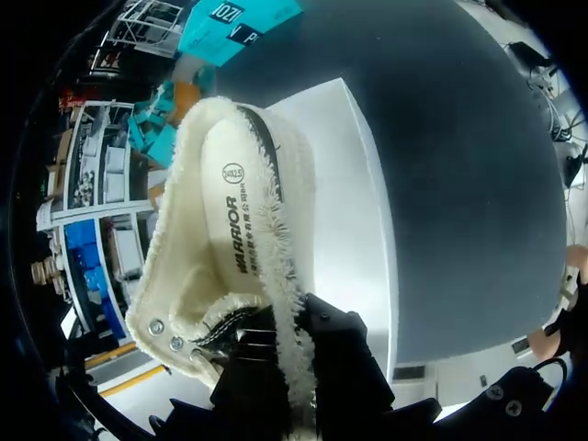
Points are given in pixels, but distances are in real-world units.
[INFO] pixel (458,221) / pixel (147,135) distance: 163 cm
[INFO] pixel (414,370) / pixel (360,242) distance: 34 cm
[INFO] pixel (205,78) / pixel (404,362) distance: 220 cm
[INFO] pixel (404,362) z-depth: 25 cm
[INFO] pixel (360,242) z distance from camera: 14 cm
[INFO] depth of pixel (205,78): 126 cm
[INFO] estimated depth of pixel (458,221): 20 cm
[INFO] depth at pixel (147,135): 94 cm
